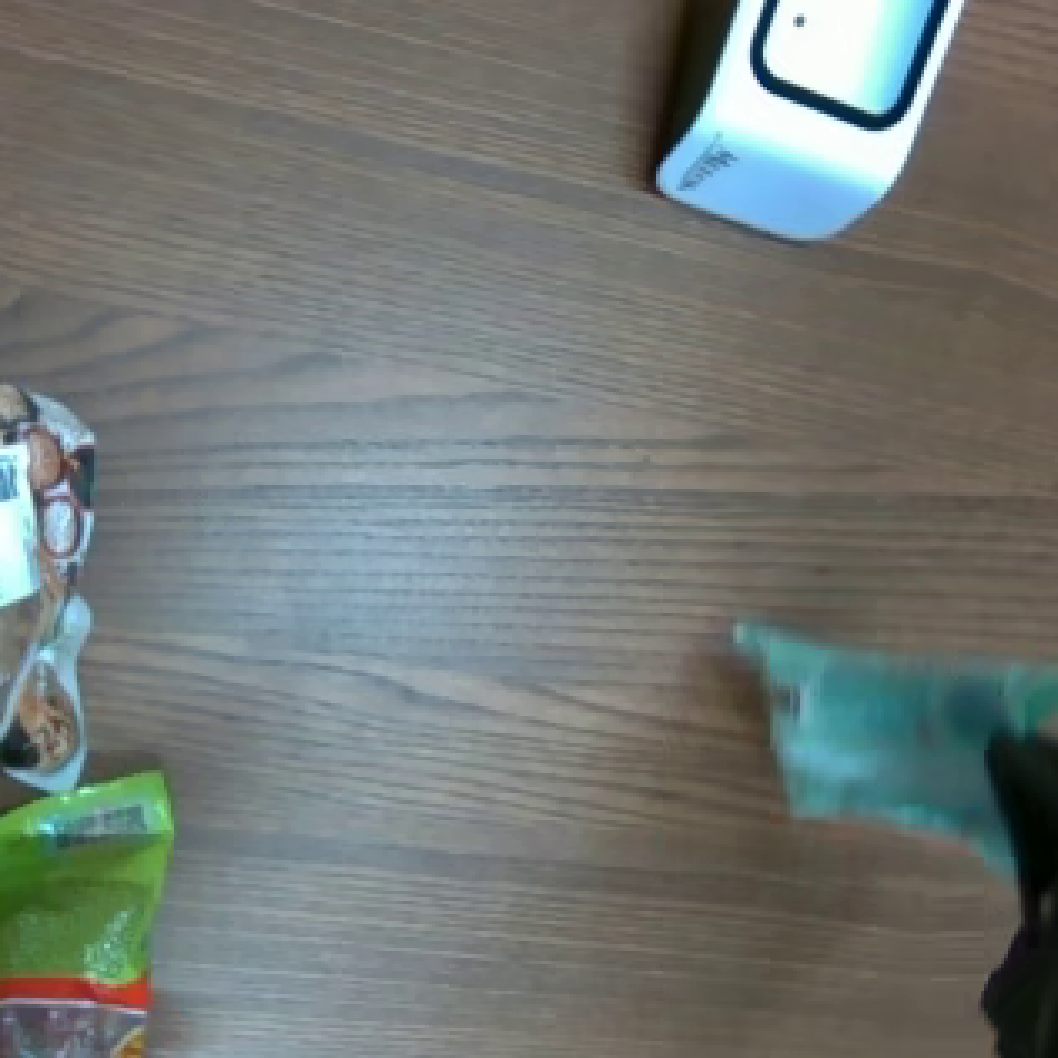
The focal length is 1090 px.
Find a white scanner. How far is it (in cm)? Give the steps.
Position in the image: (808, 71)
Endpoints: (680, 79), (916, 129)
Apparent span = √((916 - 680)² + (129 - 79)²) = 241 px
Real span ≈ 9.6 cm
Distance from the camera = focal length · real span / apparent span = 1090 · 9.6 / 241 = 43.4 cm
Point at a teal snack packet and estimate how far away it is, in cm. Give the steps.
Position in the image: (885, 718)
Endpoints: (878, 823), (903, 657)
Apparent span = √((903 - 878)² + (823 - 657)²) = 168 px
Real span ≈ 6.6 cm
Distance from the camera = focal length · real span / apparent span = 1090 · 6.6 / 168 = 42.8 cm
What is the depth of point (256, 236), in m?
0.429
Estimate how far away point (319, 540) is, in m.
0.432
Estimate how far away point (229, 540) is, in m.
0.423
